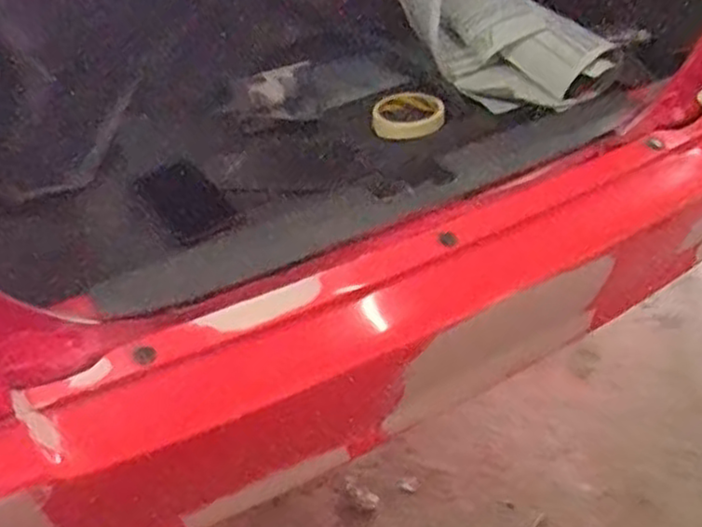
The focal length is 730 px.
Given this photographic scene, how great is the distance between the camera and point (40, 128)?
0.923m

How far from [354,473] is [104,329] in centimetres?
95.0

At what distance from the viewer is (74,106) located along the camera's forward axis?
95.1 cm

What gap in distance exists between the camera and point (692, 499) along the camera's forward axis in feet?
4.751

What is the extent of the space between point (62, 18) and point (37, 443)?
574mm

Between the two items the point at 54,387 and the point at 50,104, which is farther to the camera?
the point at 50,104

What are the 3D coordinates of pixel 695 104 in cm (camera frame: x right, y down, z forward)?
(41.8, -19.3, 88.7)

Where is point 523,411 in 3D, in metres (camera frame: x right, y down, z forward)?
(0.367, 0.313, 1.549)

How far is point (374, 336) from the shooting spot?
2.215ft

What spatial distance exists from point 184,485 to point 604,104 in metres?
0.630

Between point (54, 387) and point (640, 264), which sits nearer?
point (54, 387)

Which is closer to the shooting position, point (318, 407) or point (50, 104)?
point (318, 407)

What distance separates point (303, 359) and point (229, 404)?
0.245 ft

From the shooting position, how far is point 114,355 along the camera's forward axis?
1.996 feet

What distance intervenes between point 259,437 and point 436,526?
0.864 metres

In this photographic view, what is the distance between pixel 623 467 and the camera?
1.487 meters

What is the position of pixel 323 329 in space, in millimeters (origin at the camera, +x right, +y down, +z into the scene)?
(-25, 59, 659)

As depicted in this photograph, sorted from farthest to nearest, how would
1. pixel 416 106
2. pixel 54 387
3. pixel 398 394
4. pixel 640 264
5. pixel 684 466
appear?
pixel 684 466 → pixel 416 106 → pixel 640 264 → pixel 398 394 → pixel 54 387

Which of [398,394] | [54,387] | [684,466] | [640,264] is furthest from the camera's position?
[684,466]

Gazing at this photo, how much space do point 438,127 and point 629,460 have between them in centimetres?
90.0

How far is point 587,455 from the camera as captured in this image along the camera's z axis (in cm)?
150.0

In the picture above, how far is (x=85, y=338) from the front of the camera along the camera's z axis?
0.612m

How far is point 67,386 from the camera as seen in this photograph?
1.928 feet
